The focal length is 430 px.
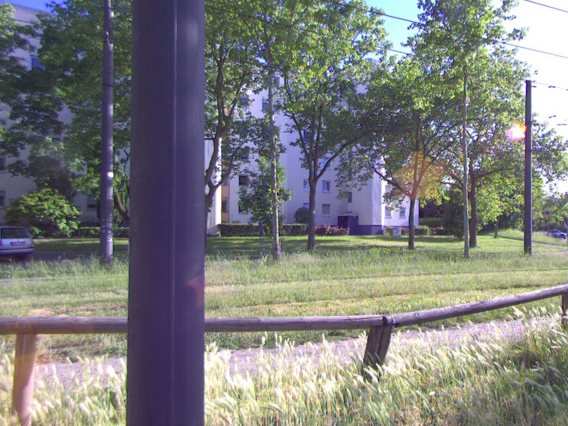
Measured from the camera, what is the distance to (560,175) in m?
29.7

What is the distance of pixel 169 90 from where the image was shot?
1.93 meters

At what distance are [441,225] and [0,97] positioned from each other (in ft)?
153

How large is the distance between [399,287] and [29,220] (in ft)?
110

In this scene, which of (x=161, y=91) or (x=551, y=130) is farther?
(x=551, y=130)

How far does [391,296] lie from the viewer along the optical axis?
805 centimetres

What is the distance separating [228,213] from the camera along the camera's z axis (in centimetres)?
4709

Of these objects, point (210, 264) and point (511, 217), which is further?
point (511, 217)

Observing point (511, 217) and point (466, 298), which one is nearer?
point (466, 298)

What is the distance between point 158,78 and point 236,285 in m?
8.48

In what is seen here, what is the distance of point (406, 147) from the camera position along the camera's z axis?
1413 inches

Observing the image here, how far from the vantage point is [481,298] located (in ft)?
24.9

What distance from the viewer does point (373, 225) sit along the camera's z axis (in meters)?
51.0

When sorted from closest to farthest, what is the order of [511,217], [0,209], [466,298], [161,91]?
[161,91], [466,298], [0,209], [511,217]

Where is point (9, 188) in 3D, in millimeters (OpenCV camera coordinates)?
(-22087, -1876, 38476)

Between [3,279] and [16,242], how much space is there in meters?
10.8

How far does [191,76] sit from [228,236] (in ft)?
109

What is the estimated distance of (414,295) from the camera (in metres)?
8.16

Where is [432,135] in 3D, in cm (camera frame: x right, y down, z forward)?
(1042, -525, 2943)

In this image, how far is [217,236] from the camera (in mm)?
35078

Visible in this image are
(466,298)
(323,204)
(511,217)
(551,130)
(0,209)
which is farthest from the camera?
(511,217)

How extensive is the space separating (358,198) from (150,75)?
5082cm

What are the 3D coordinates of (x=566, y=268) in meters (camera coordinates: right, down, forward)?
(9.42, 1.79, 13.41)
